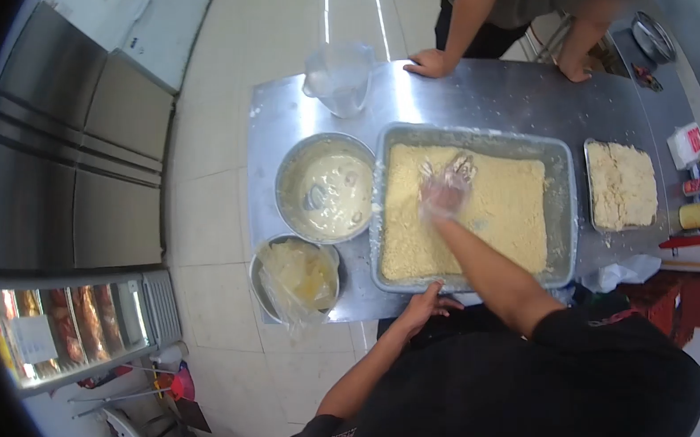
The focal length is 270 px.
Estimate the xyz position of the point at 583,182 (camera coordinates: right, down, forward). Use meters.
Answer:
(0.689, -0.100, 0.584)

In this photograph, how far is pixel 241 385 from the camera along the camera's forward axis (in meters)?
1.73

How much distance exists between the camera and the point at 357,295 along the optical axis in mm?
659

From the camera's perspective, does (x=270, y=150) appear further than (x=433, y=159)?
Yes

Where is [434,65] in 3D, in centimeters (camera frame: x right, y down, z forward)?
(22.3, -42.5, 64.1)

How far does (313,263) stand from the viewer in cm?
62.5

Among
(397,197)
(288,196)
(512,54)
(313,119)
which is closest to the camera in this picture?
(397,197)

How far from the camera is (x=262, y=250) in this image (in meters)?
0.59

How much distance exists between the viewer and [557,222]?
0.50 meters

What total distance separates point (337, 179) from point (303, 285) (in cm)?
27.2

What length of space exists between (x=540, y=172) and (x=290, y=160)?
0.61m

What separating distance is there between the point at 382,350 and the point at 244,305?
1.41 m

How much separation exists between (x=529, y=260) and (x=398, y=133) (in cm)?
44.3

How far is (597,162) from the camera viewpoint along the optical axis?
536 millimetres

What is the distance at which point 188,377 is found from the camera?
169.2 cm

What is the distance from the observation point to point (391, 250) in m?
0.55

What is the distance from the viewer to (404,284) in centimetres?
51.3

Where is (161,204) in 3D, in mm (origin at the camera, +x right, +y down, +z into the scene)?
(-1457, -76, 1723)

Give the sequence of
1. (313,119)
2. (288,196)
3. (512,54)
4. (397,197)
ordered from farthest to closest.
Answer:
(512,54) > (313,119) > (288,196) > (397,197)

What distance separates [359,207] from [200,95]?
1.84 metres

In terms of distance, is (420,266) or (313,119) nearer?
(420,266)

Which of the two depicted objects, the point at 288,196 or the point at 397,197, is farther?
the point at 288,196

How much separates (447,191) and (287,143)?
0.44 m
